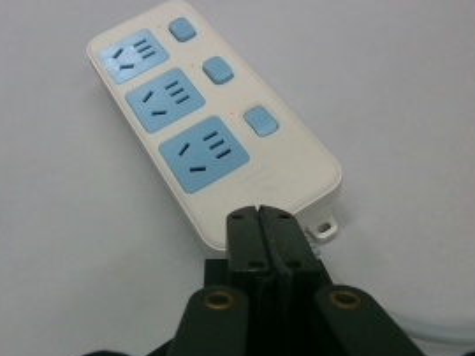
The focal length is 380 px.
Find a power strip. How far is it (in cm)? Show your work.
Position in the image: (238, 155)
Edges: (160, 170), (277, 97)
Size in the image = sqrt((277 - 160)^2 + (170 - 97)^2) = 138 px
True size ≈ 6.9 cm
Distance from the camera = focal length * true size / size in the image = 380 * 6.9 / 138 = 19.0 cm
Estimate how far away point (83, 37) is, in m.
0.281
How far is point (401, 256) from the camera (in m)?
0.179
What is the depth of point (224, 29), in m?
0.266
